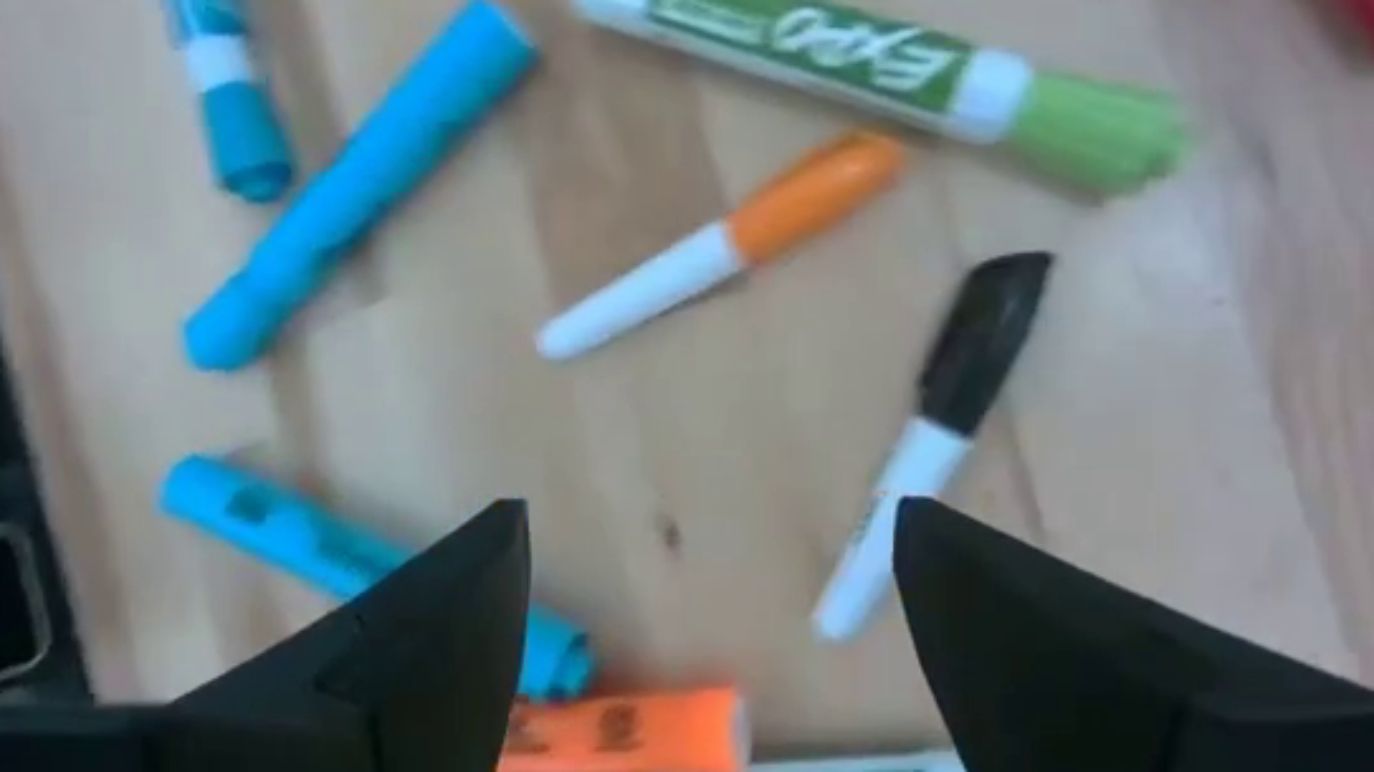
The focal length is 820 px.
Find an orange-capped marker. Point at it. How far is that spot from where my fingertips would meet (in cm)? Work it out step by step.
Where the fingertips would meet: at (711, 525), depth ≈ 10.9 cm
Orange-capped marker: at (818, 191), depth ≈ 16.7 cm
Ahead = object depth − fingertip depth = 16.7 − 10.9 = 5.8 cm
Right of the fingertips ≈ 2.7 cm
Down from the fingertips ≈ -5.8 cm
Straight-line distance = √(ahead² + right² + down²) = √(5.8² + 2.7² + (-5.8)²) = 8.6 cm
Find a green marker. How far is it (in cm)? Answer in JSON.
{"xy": [1099, 130], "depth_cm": 14.4}
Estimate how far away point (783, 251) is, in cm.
17.7
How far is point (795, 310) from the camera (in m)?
0.177
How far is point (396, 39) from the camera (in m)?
0.204
